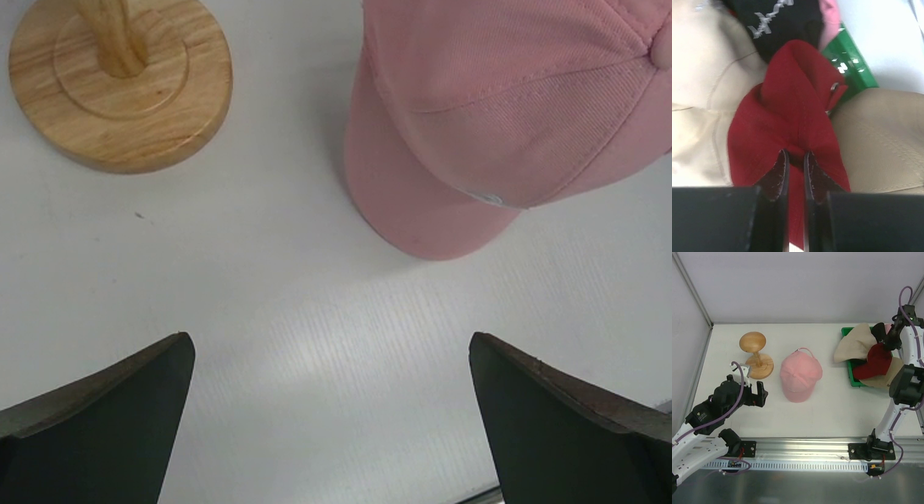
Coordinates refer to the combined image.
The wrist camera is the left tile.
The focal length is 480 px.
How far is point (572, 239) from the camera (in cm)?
39.7
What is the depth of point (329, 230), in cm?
36.6
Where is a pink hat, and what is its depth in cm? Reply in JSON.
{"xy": [515, 100], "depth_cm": 19.1}
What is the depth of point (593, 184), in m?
0.21
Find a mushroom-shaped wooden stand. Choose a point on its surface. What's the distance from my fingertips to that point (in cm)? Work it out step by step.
Where the fingertips would meet: pixel (329, 344), depth ≈ 14.9 cm
Mushroom-shaped wooden stand: pixel (122, 82), depth ≈ 33.4 cm
Forward = object depth − fingertip depth = 33.4 − 14.9 = 18.5 cm
Right of the fingertips ≈ -14.8 cm
Down from the fingertips ≈ -16.3 cm
Straight-line distance = √(forward² + right² + down²) = √(18.5² + (-14.8)² + (-16.3)²) = 28.8 cm
